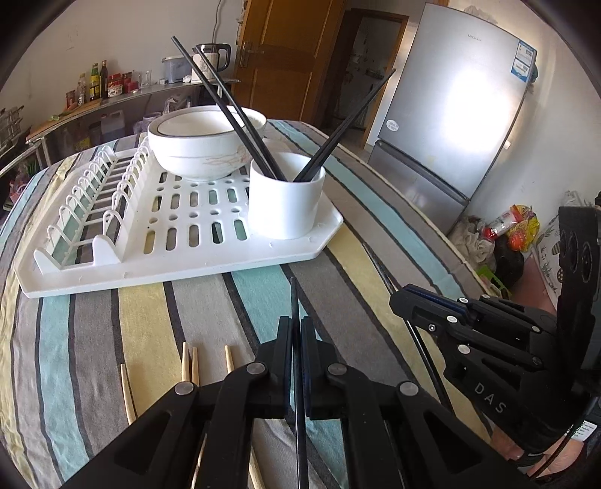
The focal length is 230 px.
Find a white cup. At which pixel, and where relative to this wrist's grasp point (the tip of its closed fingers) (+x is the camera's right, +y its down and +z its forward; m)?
(286, 199), offset (-0.009, -0.086, 0.052)

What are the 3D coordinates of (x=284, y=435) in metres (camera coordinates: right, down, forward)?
(-0.009, 0.110, 0.118)

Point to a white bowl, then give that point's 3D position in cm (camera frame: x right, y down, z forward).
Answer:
(203, 143), at (-9.4, -12.0, 19.5)

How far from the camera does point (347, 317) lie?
18.8cm

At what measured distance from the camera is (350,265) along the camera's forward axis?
8.99 inches

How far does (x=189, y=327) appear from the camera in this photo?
0.153 metres

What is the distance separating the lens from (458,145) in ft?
2.046

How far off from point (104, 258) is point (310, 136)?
1.539 feet

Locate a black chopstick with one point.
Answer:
(294, 297)

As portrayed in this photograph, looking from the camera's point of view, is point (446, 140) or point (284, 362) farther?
point (446, 140)

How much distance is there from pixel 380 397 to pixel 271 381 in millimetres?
39

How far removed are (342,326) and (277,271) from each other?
7.3cm

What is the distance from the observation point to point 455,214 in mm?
756

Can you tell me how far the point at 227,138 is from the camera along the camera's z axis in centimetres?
20.4

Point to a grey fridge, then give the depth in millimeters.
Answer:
(462, 113), 544 millimeters

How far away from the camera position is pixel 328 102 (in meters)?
2.630

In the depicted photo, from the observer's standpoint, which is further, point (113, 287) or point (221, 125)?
point (221, 125)

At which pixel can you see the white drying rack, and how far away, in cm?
[180,260], 17.7 cm

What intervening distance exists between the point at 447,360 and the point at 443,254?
0.242m

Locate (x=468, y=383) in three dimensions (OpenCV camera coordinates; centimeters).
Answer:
(7.5, 5.3, 7.1)

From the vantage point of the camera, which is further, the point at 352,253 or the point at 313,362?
the point at 352,253

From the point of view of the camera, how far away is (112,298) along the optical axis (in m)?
0.147
